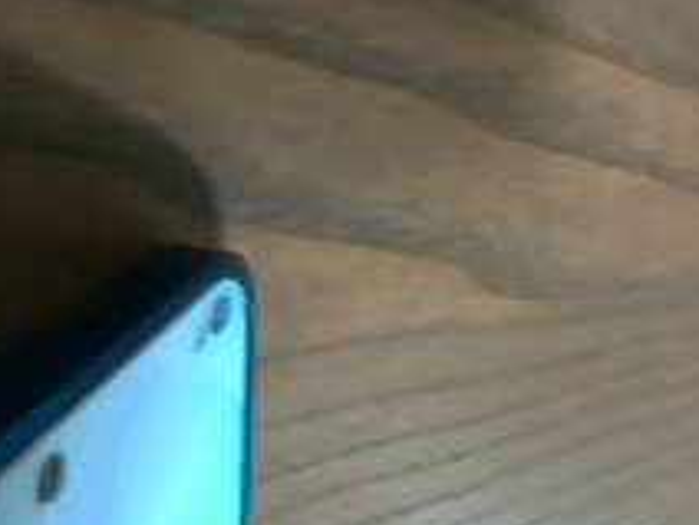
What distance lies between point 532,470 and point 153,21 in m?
0.10

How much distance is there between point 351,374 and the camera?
12.7cm

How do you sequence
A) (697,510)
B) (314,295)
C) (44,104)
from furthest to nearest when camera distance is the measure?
(697,510), (314,295), (44,104)

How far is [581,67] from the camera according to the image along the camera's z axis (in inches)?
5.54

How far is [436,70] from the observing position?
0.399ft

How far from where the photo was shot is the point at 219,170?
0.344 feet

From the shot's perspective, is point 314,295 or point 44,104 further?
point 314,295

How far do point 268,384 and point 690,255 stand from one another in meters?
0.09

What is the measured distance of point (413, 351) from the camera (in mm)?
134

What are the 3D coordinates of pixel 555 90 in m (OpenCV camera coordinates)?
(0.027, -0.022, 0.138)

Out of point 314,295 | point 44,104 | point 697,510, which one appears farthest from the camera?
point 697,510

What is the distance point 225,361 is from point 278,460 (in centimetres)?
2.4

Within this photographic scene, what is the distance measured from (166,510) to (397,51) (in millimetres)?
54

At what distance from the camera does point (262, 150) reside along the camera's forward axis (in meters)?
0.11

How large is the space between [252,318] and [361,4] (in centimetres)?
3.4

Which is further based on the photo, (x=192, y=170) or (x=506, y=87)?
(x=506, y=87)

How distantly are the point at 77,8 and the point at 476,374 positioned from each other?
7.6cm

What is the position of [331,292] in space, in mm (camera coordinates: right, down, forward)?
(-2, 3, 120)

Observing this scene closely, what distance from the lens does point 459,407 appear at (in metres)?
0.14

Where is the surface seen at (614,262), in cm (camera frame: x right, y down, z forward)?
(4.1, 0.0, 16.1)

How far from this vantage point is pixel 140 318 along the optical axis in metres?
0.09

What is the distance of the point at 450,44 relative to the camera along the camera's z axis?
0.399 feet
